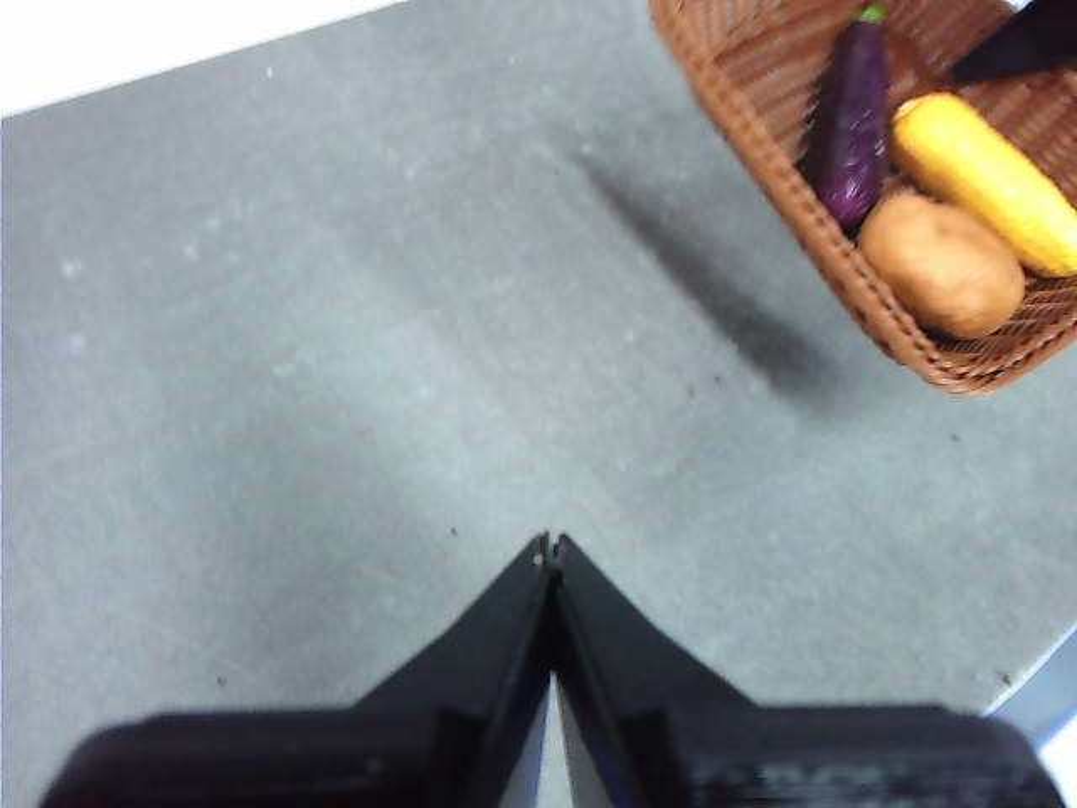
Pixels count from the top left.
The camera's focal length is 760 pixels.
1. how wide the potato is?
5.5 centimetres
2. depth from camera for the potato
36.5 centimetres
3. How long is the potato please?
8.1 centimetres
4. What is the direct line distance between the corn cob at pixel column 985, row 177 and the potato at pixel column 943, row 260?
5.1 centimetres
